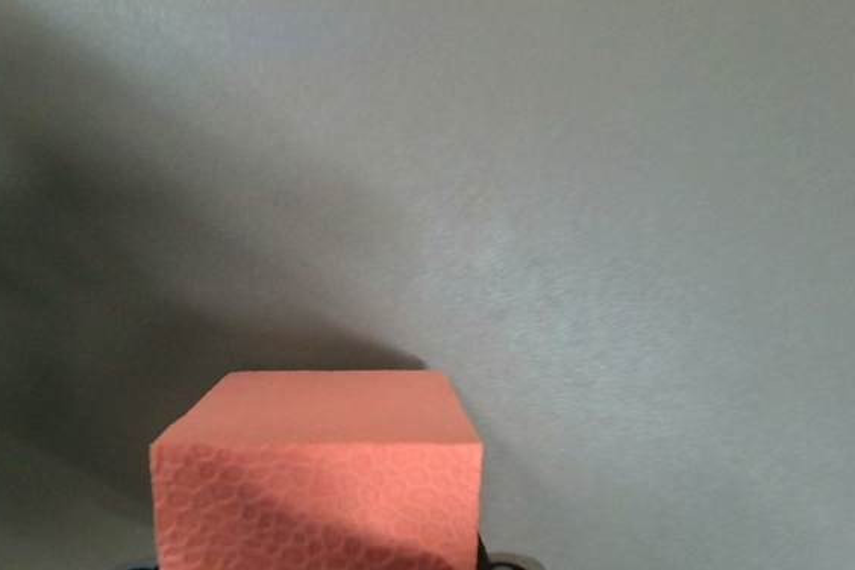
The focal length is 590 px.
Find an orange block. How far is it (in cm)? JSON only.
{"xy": [317, 491], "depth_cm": 10.2}
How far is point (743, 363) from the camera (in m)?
0.174
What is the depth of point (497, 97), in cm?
16.3
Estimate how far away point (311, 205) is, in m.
0.164
